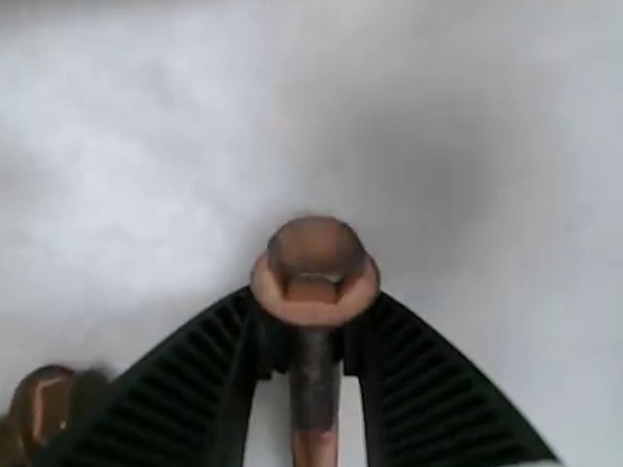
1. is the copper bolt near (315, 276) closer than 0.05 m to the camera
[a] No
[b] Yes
[a]
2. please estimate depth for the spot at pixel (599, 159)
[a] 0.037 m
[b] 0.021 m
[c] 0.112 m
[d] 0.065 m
[c]
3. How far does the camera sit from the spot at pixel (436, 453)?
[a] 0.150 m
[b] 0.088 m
[b]
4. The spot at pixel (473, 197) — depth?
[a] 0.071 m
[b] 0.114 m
[b]
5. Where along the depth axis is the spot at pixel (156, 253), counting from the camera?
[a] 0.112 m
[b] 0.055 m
[a]
